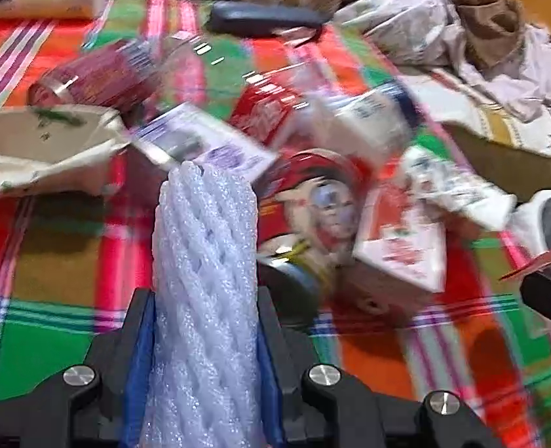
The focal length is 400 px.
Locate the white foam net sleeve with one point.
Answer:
(202,325)

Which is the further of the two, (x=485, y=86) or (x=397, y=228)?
(x=485, y=86)

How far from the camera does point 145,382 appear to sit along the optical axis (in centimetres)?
8.2

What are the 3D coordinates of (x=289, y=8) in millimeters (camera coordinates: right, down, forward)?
(25, -256, 437)

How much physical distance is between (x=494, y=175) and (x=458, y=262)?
676 mm

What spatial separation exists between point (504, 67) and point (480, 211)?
99.4cm

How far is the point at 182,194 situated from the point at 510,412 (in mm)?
223

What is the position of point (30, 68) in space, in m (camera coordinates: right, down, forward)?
(-0.200, -0.129, 0.272)

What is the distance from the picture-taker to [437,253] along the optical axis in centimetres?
21.0

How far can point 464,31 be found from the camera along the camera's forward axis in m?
0.885

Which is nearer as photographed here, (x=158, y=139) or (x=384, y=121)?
(x=158, y=139)

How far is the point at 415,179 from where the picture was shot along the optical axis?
239 mm

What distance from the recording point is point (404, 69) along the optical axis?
0.779 metres

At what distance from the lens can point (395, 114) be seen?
0.803 feet

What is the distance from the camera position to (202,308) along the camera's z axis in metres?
0.094

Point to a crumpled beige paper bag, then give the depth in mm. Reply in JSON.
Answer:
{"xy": [38, 155], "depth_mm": 183}

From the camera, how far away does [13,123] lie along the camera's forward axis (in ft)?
0.594

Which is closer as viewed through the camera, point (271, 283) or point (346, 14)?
point (271, 283)

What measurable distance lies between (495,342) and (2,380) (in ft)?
0.884
